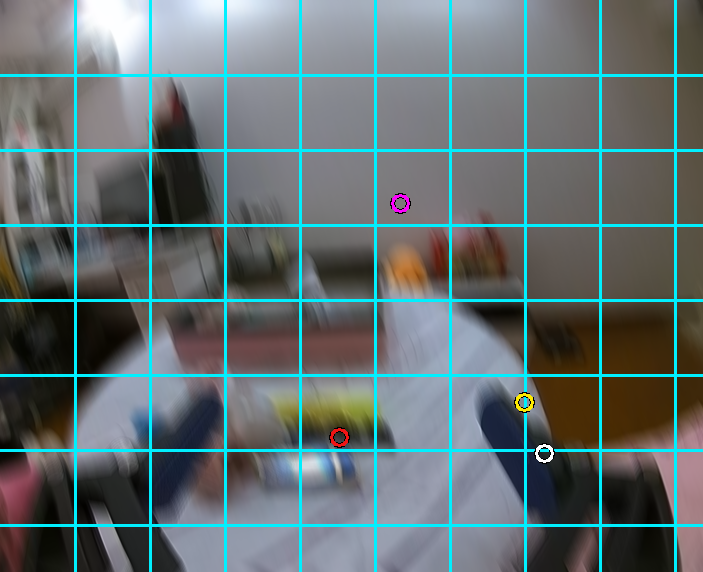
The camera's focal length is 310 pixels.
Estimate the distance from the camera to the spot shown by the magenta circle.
Maybe 144.4 cm.
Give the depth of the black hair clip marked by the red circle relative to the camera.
I'd estimate 23.8 cm.
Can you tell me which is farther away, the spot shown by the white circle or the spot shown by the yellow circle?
The spot shown by the yellow circle is further.
